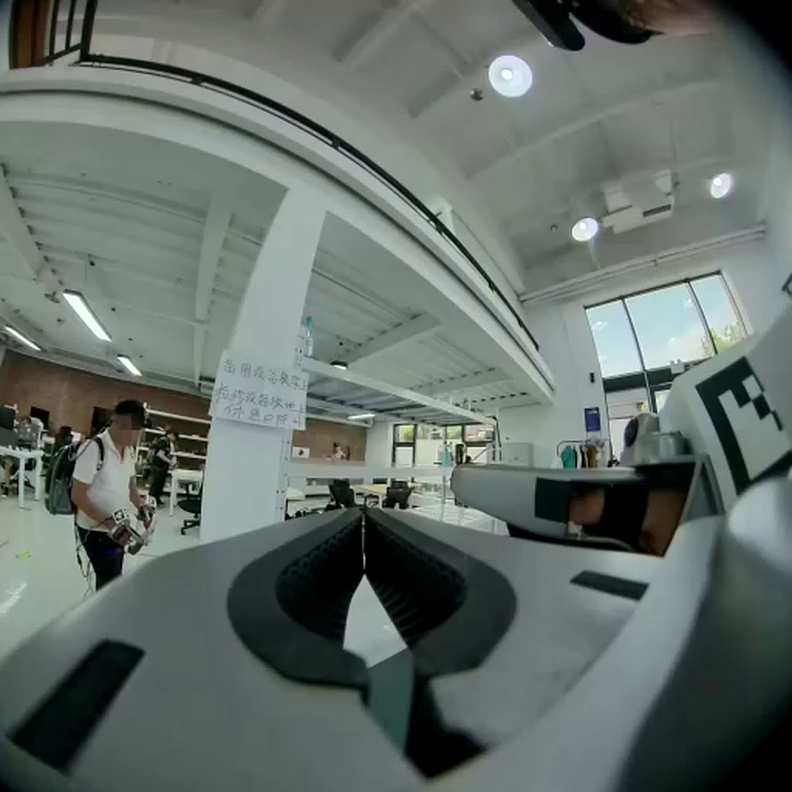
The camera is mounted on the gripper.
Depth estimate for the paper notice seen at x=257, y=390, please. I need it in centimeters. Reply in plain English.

The paper notice seen at x=257, y=390 is at a depth of 69.2 cm.

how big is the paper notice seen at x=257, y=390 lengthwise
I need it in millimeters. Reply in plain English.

Taking its longest dimension, the paper notice seen at x=257, y=390 measures about 287 mm.

